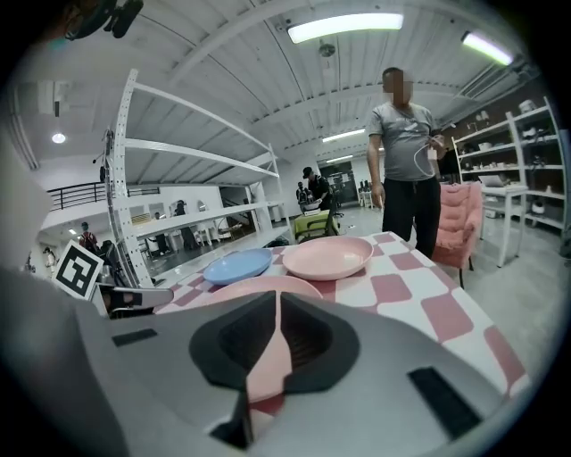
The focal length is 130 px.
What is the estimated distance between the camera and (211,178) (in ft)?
4.392

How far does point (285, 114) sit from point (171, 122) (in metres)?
2.296

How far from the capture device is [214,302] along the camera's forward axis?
0.825ft

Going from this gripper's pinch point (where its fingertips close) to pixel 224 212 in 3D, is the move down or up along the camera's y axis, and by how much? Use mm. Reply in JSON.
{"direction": "up", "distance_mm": 162}

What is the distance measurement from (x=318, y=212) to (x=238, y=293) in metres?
2.312

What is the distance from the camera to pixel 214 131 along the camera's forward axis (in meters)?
1.095

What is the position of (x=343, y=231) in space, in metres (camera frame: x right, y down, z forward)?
(1.559, 0.080, 3.056)

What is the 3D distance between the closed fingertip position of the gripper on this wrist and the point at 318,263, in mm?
290

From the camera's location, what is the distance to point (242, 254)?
21.66 inches

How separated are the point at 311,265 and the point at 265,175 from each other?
164.3 cm

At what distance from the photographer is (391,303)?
0.533 feet

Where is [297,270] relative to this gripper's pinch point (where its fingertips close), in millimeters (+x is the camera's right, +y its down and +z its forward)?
(58, 57, 238)

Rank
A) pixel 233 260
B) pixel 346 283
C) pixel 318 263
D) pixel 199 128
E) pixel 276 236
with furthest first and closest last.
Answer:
pixel 276 236
pixel 199 128
pixel 233 260
pixel 318 263
pixel 346 283

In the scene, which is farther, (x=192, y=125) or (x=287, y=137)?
(x=287, y=137)

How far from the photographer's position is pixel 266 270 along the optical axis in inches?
15.99

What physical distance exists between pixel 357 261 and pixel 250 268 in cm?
33.6

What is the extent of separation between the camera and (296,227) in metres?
2.342

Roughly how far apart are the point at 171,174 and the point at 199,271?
3.013 ft

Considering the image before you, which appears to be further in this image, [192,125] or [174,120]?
[192,125]

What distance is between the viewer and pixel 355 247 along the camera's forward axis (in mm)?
375

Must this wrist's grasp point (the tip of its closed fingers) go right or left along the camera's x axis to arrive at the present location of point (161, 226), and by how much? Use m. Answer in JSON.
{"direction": "left", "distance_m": 0.532}

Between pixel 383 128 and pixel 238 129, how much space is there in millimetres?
1302

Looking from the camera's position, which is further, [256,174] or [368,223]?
[368,223]

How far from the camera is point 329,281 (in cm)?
27.4

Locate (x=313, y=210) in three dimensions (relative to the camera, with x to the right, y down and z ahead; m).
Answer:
(0.669, -0.342, 2.489)

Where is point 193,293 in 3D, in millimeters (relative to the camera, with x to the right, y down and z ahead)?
(-257, 197, 347)

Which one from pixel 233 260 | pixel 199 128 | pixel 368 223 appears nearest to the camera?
pixel 233 260
